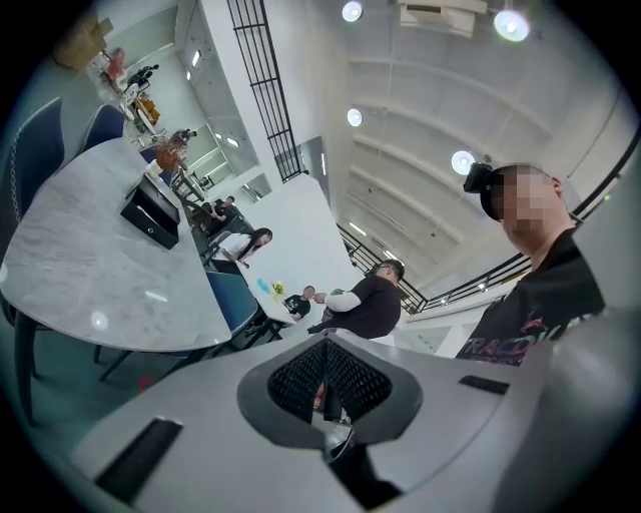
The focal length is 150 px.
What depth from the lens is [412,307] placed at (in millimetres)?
3897

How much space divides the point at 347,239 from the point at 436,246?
338.0 centimetres

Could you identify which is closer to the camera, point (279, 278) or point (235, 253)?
point (235, 253)

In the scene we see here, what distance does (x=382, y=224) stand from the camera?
250.72 inches

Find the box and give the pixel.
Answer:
(151, 211)

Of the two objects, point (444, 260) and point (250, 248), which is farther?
point (444, 260)

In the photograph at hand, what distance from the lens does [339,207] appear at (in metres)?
7.23

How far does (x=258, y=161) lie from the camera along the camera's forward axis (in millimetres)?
3627

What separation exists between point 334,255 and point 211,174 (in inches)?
225.23

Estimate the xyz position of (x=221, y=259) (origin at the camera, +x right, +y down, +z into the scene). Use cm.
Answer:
(-112.2, 0.9, 150.6)

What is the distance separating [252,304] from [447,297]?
160.35 inches

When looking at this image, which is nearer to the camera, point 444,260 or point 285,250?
point 285,250

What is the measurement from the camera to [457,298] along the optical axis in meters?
2.53

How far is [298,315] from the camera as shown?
81.21 inches

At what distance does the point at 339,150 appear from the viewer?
4965 mm

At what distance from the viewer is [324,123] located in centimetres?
391.4

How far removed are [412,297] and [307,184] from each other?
4647 mm

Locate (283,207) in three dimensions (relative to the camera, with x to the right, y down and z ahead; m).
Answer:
(-1.072, -1.387, 3.992)
